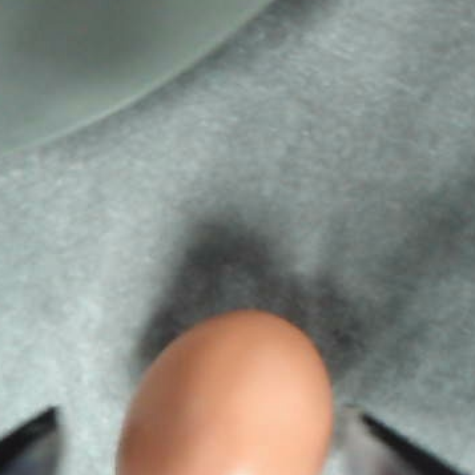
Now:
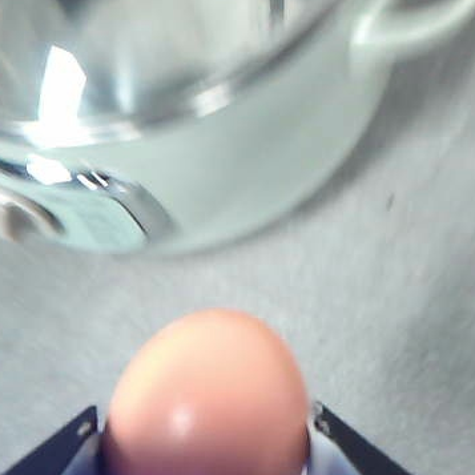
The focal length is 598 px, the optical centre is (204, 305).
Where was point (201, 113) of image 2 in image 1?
out of view
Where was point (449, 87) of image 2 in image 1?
out of view
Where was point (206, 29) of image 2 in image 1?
out of view
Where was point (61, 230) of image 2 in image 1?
out of view
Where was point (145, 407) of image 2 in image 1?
moved
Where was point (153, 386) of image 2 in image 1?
moved
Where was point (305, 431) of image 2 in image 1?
moved
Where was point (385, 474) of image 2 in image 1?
on the gripper
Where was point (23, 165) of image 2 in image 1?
out of view
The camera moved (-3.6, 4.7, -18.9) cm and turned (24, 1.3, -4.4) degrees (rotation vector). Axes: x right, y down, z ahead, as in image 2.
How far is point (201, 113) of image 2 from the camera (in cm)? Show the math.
Match in image 1: out of view, so can't triangulate
Depth by eye ≈ 20.6 cm
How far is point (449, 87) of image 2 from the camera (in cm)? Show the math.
Match in image 1: out of view, so can't triangulate
Depth by eye ≈ 33.8 cm
